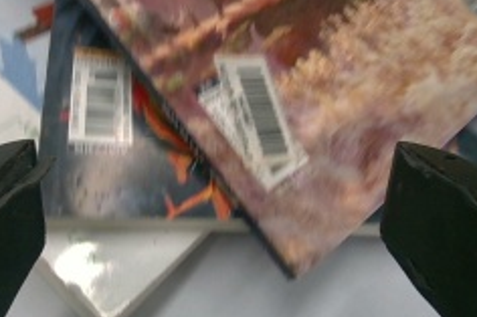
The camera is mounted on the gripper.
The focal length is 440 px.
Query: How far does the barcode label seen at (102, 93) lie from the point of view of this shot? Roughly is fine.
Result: 6 inches
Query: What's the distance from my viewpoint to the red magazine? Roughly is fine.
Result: 6 inches
